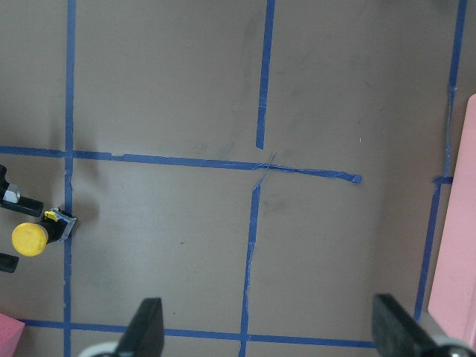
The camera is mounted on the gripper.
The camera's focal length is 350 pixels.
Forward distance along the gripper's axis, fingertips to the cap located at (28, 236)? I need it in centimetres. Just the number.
21.3

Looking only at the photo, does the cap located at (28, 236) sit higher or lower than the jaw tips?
higher

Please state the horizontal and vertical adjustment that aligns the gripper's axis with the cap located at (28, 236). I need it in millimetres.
245 left, 27 down

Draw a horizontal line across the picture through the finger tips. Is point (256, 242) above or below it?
above

